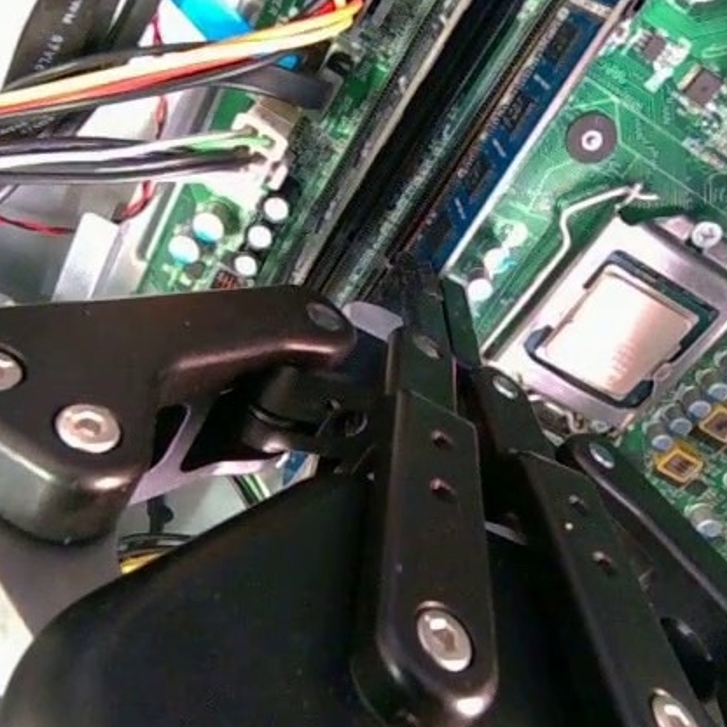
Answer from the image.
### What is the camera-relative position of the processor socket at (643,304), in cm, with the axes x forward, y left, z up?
17.8, -7.0, 1.0

